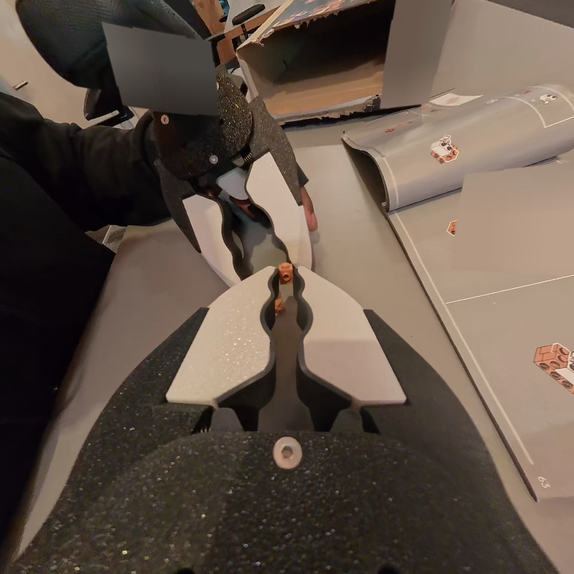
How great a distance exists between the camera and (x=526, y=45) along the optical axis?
269 mm

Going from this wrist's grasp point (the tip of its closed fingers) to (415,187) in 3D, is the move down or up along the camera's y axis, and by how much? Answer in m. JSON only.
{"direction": "up", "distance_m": 0.065}

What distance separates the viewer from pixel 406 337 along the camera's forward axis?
0.500 ft

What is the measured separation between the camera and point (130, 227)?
32.5 cm

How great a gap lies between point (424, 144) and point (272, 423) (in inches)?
8.80

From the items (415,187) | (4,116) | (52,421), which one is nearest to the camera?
(415,187)

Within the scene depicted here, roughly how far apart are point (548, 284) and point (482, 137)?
10.8 centimetres

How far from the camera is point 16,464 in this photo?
0.584 feet

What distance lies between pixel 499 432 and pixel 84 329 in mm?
346

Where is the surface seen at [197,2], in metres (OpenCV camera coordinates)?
(-0.705, -2.246, 1.901)

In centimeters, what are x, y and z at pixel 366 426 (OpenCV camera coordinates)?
(2.0, 3.5, 6.1)

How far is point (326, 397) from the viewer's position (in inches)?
2.69

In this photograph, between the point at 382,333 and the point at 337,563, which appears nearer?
the point at 337,563

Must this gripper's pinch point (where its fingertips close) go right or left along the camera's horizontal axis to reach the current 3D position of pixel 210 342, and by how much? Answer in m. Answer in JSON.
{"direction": "left", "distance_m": 0.025}

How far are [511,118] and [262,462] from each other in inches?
9.86

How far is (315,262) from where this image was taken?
0.206m

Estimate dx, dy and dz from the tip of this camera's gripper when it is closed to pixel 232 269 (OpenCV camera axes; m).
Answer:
(-0.041, -0.004, 0.039)

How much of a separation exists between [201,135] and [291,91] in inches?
13.10

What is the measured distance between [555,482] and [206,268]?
0.263 metres

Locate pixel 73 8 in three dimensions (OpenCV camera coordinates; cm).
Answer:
(-7.1, -9.3, 8.1)

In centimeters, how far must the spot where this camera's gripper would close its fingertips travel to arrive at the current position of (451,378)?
11.1

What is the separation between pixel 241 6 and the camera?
1526mm

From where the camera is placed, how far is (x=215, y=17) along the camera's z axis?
1985 mm

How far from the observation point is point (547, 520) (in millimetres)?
99

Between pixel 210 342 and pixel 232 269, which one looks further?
pixel 232 269

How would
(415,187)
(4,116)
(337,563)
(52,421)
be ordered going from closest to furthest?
1. (337,563)
2. (415,187)
3. (52,421)
4. (4,116)

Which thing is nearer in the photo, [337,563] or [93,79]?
[337,563]
